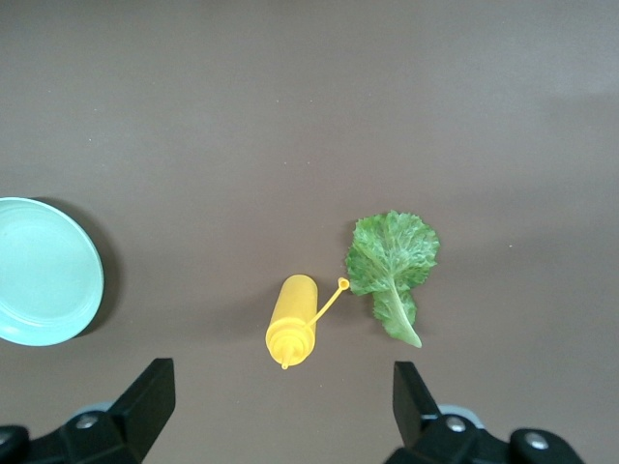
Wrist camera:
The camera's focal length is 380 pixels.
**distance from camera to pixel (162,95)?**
44.8cm

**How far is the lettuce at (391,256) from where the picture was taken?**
46.0cm

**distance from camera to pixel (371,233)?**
46.0cm

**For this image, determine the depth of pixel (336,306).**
49.8cm

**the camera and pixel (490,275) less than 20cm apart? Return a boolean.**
False

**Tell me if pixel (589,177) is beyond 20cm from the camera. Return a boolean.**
True

